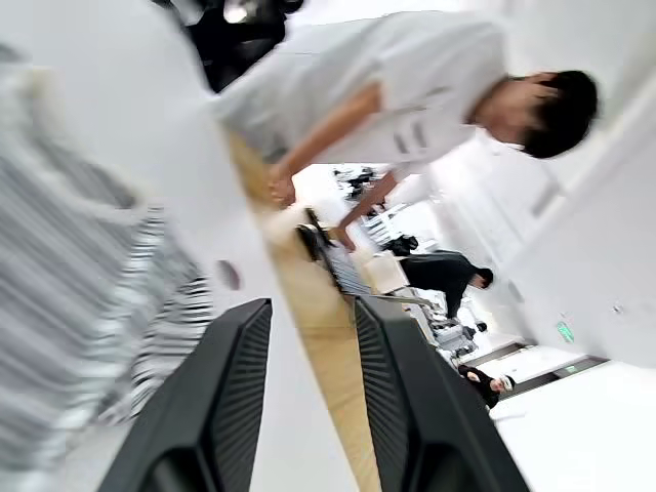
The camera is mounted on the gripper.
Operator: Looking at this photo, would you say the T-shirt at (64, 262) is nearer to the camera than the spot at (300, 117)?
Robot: Yes
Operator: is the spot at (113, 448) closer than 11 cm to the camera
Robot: No
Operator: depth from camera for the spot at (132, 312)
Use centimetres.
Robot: Estimated at 25.3 cm.
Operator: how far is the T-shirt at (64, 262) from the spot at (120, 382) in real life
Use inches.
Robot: About 3.7 in, straight-line.
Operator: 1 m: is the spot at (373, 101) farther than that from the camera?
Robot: No
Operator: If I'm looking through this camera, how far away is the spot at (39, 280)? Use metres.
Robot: Close to 0.200 m.
